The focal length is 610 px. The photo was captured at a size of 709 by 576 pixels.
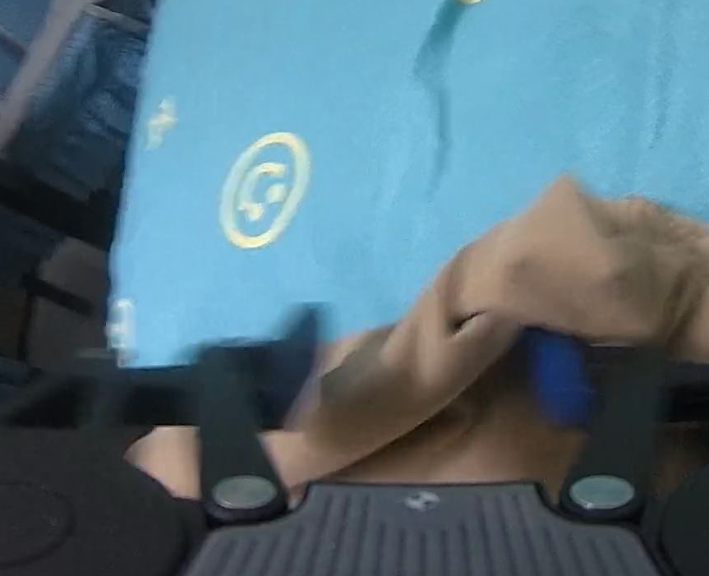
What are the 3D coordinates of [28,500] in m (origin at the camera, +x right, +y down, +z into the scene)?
(-0.035, 0.024, 0.056)

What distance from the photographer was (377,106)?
316mm

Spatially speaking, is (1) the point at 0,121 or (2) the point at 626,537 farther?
(1) the point at 0,121

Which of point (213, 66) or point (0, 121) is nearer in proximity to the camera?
point (213, 66)

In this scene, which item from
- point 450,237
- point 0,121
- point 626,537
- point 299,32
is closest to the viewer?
point 626,537

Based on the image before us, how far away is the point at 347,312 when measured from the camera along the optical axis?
0.29 meters

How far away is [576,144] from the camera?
22.6cm

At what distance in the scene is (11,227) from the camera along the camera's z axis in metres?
1.19

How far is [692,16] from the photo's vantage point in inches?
8.22

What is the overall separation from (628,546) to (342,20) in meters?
0.38

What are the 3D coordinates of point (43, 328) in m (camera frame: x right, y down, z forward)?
(-0.934, 0.157, 1.678)

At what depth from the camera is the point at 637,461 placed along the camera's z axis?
0.208 ft

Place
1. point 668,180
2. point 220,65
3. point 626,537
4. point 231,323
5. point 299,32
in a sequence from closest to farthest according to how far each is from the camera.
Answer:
point 626,537
point 668,180
point 231,323
point 299,32
point 220,65

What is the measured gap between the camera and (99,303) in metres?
1.46

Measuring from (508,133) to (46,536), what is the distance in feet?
0.79

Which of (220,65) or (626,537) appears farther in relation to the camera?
(220,65)

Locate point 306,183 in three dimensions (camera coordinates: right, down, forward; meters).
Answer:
(-0.027, -0.057, 0.336)

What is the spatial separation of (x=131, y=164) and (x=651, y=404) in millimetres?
568

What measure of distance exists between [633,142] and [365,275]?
5.32 inches

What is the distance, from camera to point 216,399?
84 millimetres

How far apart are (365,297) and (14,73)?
1405 mm

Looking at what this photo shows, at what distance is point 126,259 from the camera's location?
49.2cm
